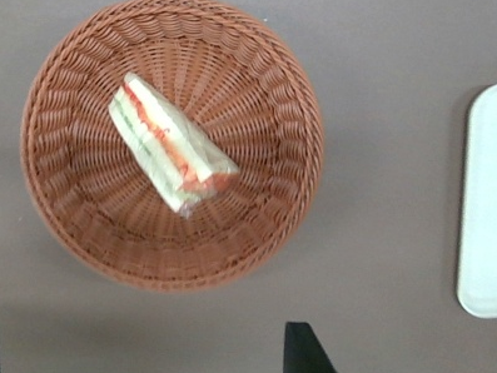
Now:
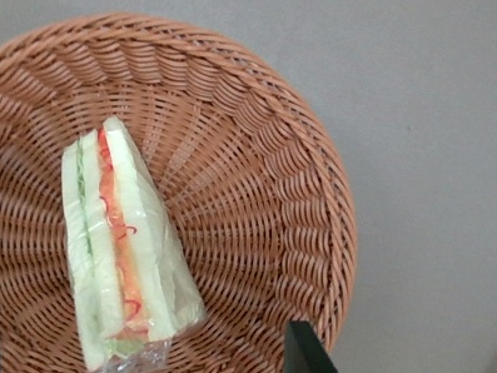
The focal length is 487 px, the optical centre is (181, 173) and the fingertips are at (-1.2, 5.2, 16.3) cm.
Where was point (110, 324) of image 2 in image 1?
[177, 183]
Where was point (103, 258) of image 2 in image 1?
[157, 152]
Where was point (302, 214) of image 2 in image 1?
[271, 80]
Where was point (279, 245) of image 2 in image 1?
[268, 107]
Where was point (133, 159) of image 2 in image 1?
[151, 92]
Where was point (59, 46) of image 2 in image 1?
[77, 45]
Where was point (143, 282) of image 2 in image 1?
[183, 153]
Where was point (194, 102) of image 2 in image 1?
[173, 40]
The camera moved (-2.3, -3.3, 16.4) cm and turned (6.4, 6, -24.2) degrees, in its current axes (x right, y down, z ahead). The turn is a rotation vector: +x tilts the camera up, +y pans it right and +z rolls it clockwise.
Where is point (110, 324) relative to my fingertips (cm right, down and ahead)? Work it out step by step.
Same point in image 1: (177, 183)
Lens distortion: small
With the camera's turn undone = (177, 183) rotated by (-6.4, -6, 24.2) degrees = (112, 223)
Parallax in y = 223 − 324 = -101 px
Pixels from centre = 223 − 173 = 50 px
Depth = (focal length × move down − pixels from centre × move ahead) ÷ parallax = (487 × (-3.3) − 50 × 16.4) ÷ (-101) = (-1607.1 − 820) ÷ (-101) = -2427.1 ÷ (-101) = 24.0 cm
Right of the camera = (x − centre x) × depth ÷ focal length = (110 − 181) × 24.0 ÷ 487 = -3.5 cm
Down from the camera = (y − centre y) × depth ÷ focal length = (324 − 173) × 24.0 ÷ 487 = 7.4 cm
Offset = (right, down, depth) − fingertips = (-3.5, 7.4, 24.0) − (-1.2, 5.2, 16.3) = (-2.3, 2.2, 7.7) cm
Between the fingers? no
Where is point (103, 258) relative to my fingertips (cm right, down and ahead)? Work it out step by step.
Same point in image 1: (157, 152)
Lens distortion: small
With the camera's turn undone = (157, 152) rotated by (-6.4, -6, 24.2) degrees = (106, 186)
Parallax in y = 186 − 258 = -72 px
Pixels from centre = 186 − 173 = 13 px
Depth = (focal length × move down − pixels from centre × move ahead) ÷ parallax = (487 × (-3.3) − 13 × 16.4) ÷ (-72) = (-1607.1 − 213.2) ÷ (-72) = -1820.3 ÷ (-72) = 25.3 cm
Right of the camera = (x − centre x) × depth ÷ focal length = (103 − 181) × 25.3 ÷ 487 = -4.1 cm
Down from the camera = (y − centre y) × depth ÷ focal length = (258 − 173) × 25.3 ÷ 487 = 4.4 cm
Offset = (right, down, depth) − fingertips = (-4.1, 4.4, 25.3) − (-1.2, 5.2, 16.3) = (-2.9, -0.8, 9.0) cm
Between the fingers? no
